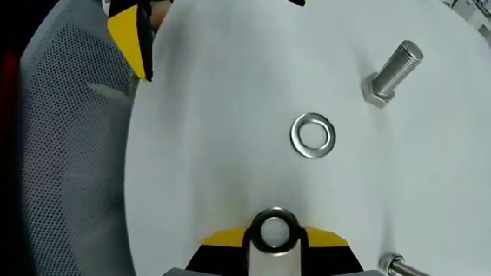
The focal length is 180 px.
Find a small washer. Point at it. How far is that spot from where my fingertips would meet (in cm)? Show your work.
Where the fingertips would meet: pixel (274, 233), depth: about 12.5 cm
Small washer: pixel (308, 152), depth: about 13.4 cm
Forward = object depth - fingertip depth = 13.4 - 12.5 = 0.9 cm
Right of the fingertips: about 2.5 cm
Down from the fingertips: about -5.9 cm
Total distance = sqrt(forward^2 + right^2 + down^2) = sqrt(0.9^2 + 2.5^2 + (-5.9)^2) = 6.5 cm
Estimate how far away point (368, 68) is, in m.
0.153
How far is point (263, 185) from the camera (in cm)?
13.0
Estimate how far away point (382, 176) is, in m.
0.129
